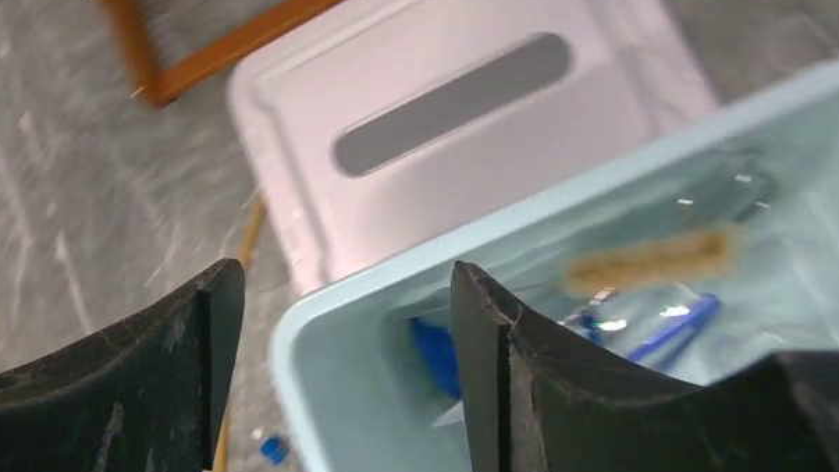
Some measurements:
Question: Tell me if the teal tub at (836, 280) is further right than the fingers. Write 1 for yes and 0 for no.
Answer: 1

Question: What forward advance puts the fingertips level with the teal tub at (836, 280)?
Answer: Around 0.094 meters forward.

